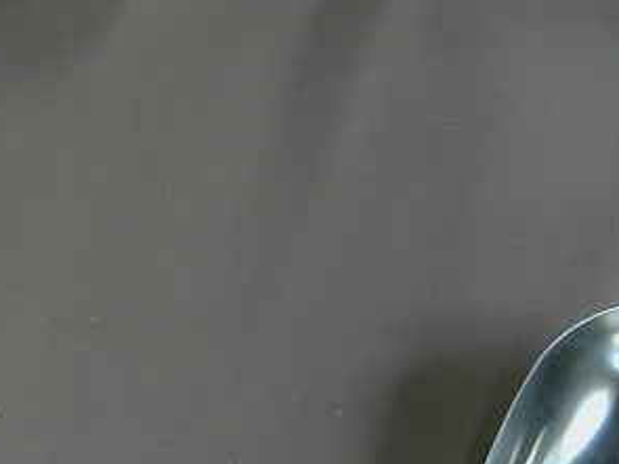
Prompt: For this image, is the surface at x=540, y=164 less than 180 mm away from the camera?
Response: No.

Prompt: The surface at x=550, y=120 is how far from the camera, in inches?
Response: 16.1 in.

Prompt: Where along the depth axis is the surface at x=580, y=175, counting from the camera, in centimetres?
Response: 40.4 cm.

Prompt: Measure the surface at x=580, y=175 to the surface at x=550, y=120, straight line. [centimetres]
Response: 2.6 cm.

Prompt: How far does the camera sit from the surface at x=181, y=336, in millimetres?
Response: 387 mm.

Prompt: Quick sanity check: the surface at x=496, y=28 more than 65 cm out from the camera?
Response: No.

